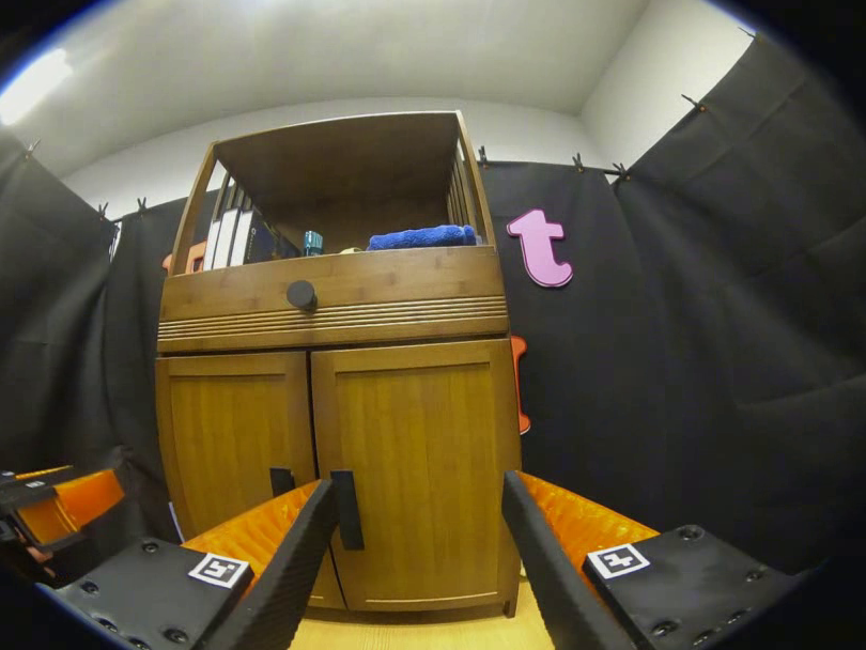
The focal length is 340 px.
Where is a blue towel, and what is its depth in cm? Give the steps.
Pixel: (448, 235)
Edge pixels: (369, 239), (475, 234)
Size in pixels = sqrt((475 - 369)**2 + (239 - 234)**2) = 106 px
Real size ~ 18.1 cm
Distance = focal length * real size / size in pixels = 340 * 18.1 / 106 = 58.1 cm
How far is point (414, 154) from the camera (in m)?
0.786
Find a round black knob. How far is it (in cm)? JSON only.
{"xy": [302, 296], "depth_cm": 44.8}
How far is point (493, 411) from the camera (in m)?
0.448
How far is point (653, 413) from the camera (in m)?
0.884
